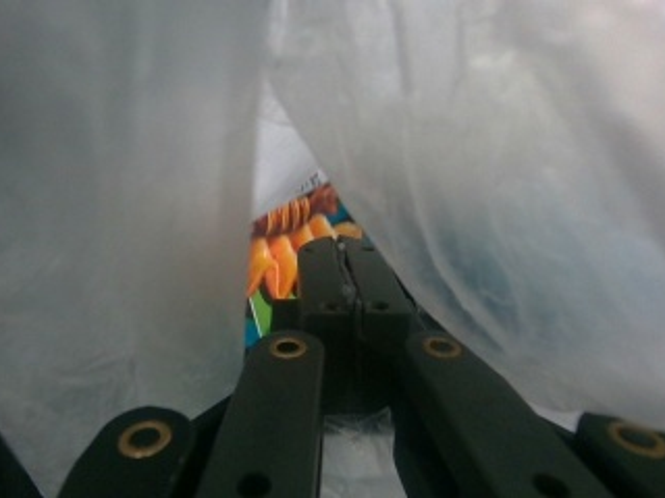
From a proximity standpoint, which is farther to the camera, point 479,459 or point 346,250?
point 346,250

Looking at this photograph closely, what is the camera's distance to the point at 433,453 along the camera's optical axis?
0.207 ft

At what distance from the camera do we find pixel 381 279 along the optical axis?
0.304 ft

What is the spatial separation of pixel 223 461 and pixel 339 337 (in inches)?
1.36

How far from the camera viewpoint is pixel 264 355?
0.070 meters

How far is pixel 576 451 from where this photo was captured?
0.196 ft

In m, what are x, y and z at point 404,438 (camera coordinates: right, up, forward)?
(0.011, -0.031, 0.074)

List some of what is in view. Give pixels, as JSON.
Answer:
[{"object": "orange packet", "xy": [277, 258]}]

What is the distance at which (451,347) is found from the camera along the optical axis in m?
0.075

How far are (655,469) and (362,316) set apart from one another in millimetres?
43

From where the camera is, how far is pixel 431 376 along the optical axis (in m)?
0.066

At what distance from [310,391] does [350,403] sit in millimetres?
22

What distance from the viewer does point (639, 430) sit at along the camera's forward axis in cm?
6.0

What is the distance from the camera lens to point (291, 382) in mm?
64

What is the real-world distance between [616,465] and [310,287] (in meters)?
0.053

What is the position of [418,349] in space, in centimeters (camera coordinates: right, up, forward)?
(1.3, -1.6, 7.3)
